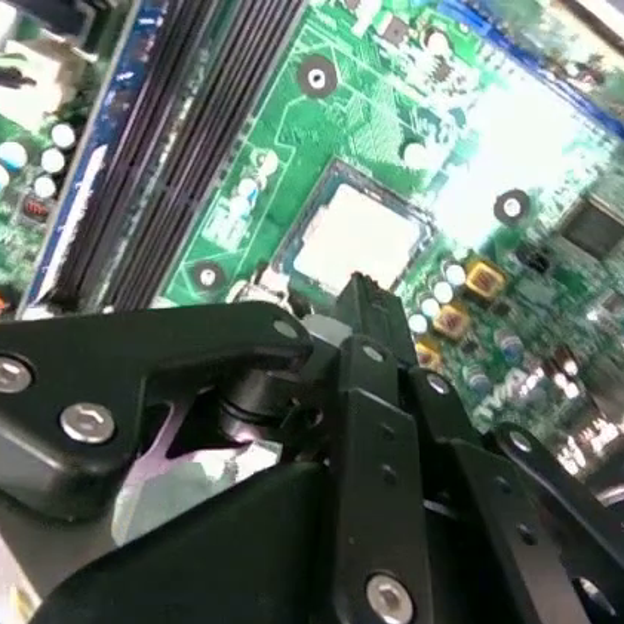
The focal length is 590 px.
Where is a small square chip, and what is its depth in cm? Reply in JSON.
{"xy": [596, 230], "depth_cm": 19.6}
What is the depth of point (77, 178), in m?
0.161
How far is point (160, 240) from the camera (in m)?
0.197
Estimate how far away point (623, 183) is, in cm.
19.0
